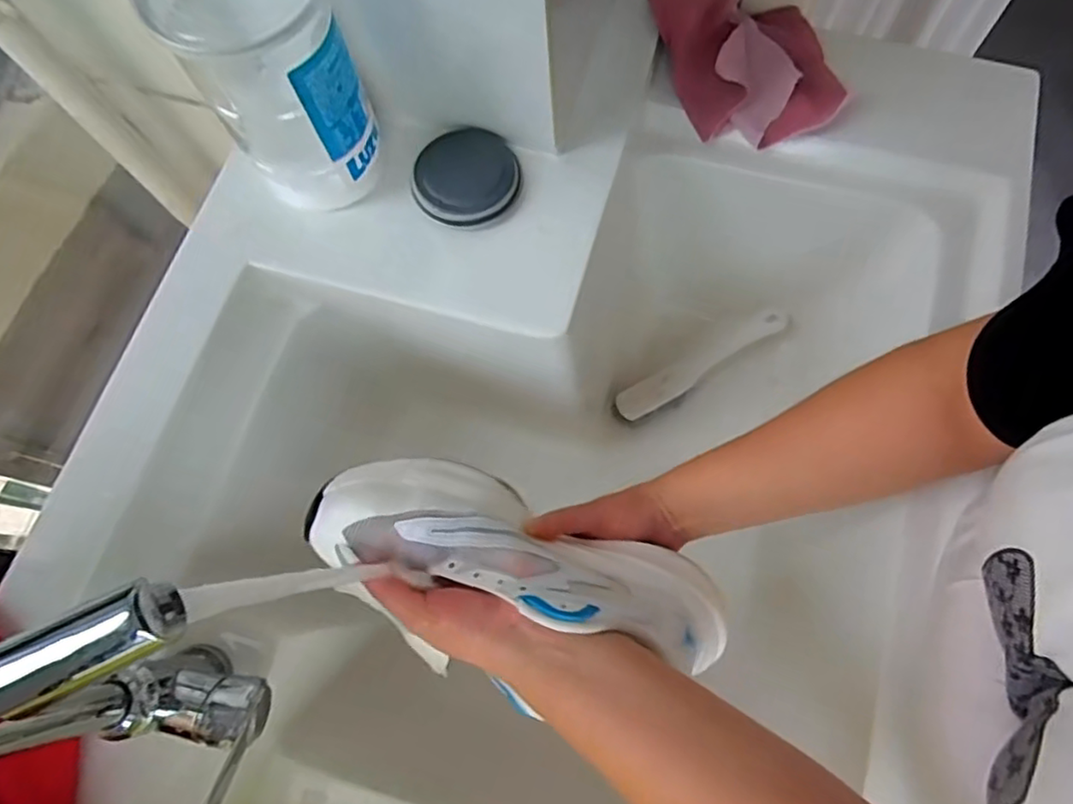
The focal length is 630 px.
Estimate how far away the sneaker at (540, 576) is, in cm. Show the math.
Edges: (314, 497), (726, 622)
Real span parallel to the image plane ≈ 27.3 cm
Apparent span = √((726 - 314)² + (622 - 497)²) = 431 px
Depth = focal length × real span / apparent span = 630 × 27.3 / 431 = 39.9 cm
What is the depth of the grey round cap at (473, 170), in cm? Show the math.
Edges: (412, 177), (521, 177)
Real span parallel to the image plane ≈ 8.3 cm
Apparent span = 521 - 412 = 109 px
Depth = focal length × real span / apparent span = 630 × 8.3 / 109 = 48.0 cm
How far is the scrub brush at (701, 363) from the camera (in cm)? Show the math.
Edges: (616, 413), (780, 310)
Real span parallel to the image plane ≈ 20.8 cm
Apparent span = √((780 - 616)² + (413 - 310)²) = 194 px
Depth = focal length × real span / apparent span = 630 × 20.8 / 194 = 67.5 cm
